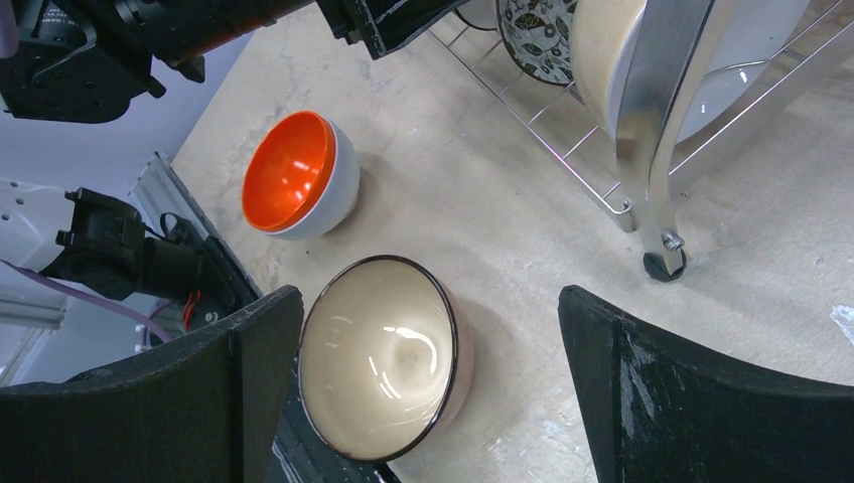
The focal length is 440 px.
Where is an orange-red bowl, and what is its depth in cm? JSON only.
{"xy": [289, 171], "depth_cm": 41.2}
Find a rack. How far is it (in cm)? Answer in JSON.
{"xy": [632, 183], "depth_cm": 16.7}
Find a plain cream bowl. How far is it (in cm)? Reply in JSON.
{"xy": [387, 344], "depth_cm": 34.7}
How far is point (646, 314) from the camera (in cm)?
26.1
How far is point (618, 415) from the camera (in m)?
0.102
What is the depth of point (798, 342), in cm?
22.1
